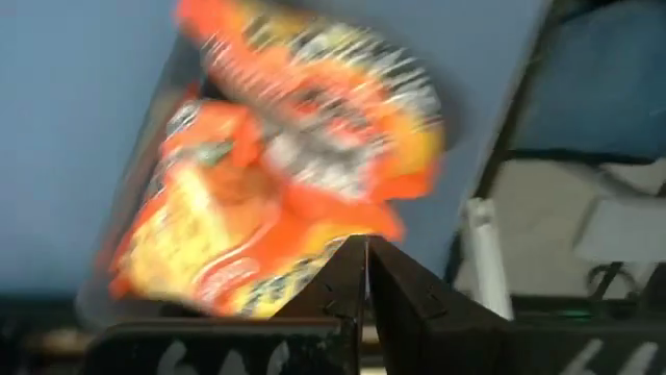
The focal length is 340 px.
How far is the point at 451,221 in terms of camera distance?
0.983ft

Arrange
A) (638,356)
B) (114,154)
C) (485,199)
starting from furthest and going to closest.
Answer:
1. (485,199)
2. (114,154)
3. (638,356)

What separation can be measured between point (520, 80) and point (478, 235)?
0.126 metres

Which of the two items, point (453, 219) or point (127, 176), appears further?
point (453, 219)

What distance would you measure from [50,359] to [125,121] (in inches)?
7.36

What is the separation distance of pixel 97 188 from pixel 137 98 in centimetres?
6.9

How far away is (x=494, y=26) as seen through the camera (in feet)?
0.765

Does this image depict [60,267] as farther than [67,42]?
Yes

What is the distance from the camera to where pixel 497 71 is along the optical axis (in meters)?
0.248

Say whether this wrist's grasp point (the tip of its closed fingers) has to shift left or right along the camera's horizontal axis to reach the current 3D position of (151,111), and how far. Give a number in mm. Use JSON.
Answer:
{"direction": "left", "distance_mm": 126}

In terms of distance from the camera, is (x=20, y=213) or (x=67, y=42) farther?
(x=20, y=213)

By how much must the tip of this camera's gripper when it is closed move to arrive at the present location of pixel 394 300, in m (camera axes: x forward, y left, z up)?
(-0.036, -0.003, -0.005)

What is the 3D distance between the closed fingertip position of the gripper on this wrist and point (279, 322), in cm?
7.5

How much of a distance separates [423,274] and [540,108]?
10.02 inches

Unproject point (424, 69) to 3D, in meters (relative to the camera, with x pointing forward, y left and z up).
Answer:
(0.236, -0.062, 0.085)

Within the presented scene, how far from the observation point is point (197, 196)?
173 millimetres

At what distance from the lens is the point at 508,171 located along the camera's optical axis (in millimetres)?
290

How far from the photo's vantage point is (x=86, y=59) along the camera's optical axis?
0.191 m

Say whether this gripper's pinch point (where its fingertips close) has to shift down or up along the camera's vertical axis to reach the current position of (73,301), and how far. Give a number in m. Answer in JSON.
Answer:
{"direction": "down", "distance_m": 0.064}

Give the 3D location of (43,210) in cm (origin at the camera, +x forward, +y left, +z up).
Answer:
(22.1, 19.5, -1.3)

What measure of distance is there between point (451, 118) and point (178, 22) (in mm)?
194

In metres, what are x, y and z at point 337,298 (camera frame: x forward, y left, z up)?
(0.065, 0.000, -0.021)

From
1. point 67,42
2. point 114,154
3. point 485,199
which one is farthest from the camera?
point 485,199

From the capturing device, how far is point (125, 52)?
19.3cm

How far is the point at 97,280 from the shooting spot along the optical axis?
25.2 cm

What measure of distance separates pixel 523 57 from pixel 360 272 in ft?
0.808

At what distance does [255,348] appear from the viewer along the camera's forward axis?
0.035m
